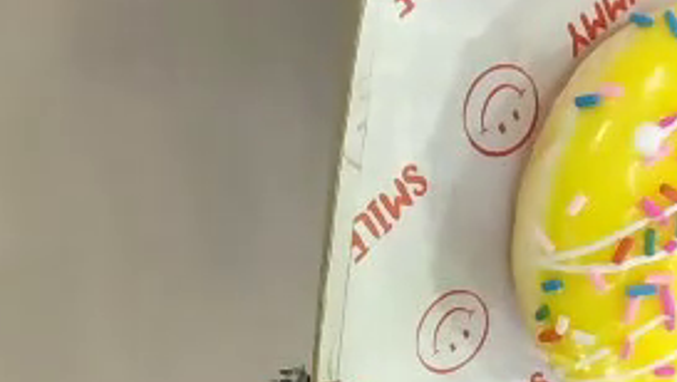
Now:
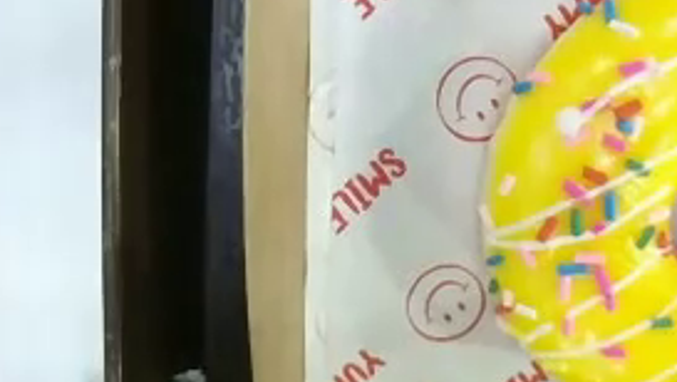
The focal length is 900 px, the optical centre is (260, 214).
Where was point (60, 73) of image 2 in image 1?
out of view
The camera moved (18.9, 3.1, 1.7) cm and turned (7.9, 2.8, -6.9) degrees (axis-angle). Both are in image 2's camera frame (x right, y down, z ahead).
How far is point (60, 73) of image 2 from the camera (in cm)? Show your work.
Match in image 1: out of view, so can't triangulate
Depth ≈ 38.9 cm
